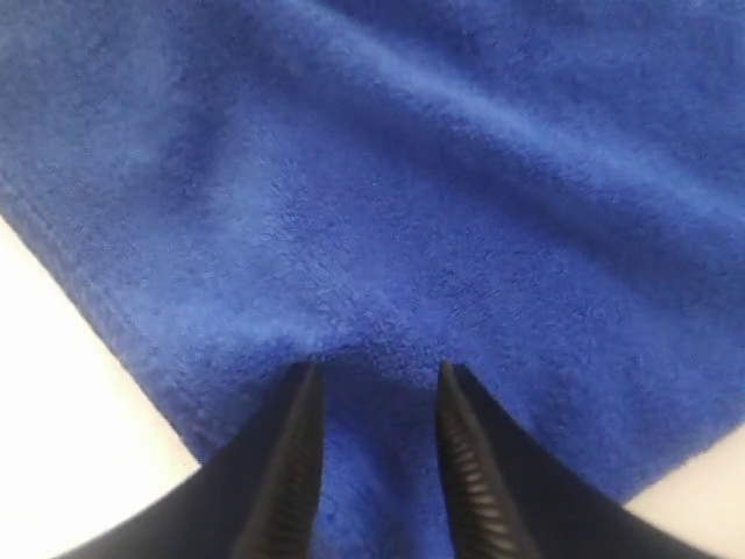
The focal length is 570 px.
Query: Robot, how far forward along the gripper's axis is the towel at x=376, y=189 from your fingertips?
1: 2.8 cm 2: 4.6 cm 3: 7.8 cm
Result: 1
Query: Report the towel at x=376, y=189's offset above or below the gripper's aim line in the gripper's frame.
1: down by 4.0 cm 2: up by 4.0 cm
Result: 2
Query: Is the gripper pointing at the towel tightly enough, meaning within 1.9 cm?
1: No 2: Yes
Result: 1
